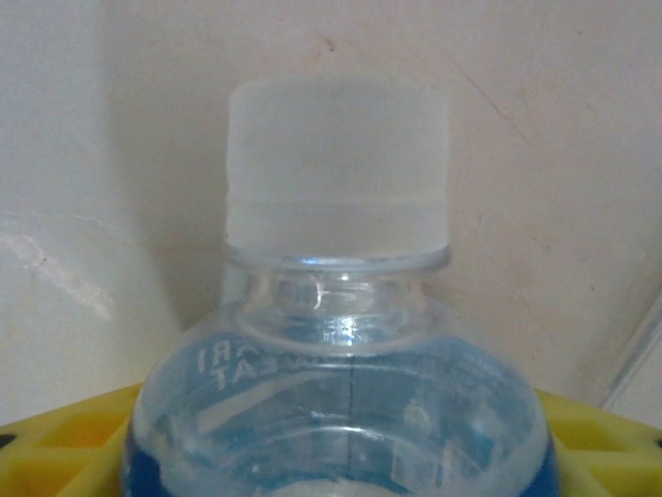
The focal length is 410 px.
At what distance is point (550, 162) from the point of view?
96mm

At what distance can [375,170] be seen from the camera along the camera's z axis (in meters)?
0.100

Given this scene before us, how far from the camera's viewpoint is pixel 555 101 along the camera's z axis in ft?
0.306

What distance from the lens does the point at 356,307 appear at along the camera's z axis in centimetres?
9.6

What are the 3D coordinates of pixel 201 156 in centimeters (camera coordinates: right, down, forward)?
(-2.6, -1.9, 8.4)

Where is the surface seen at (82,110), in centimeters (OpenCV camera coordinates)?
(-4.8, -2.7, 7.9)

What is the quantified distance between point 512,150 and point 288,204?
5.4 cm

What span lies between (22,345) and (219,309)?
42 millimetres

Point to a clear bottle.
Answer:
(335,393)

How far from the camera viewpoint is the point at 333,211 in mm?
100

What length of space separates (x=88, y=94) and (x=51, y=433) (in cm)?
6.1

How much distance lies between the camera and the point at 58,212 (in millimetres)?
82

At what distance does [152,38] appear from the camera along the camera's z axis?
0.078m

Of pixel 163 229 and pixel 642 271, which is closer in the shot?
pixel 163 229

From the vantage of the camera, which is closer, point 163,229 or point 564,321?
point 163,229

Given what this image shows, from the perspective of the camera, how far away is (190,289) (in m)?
0.090
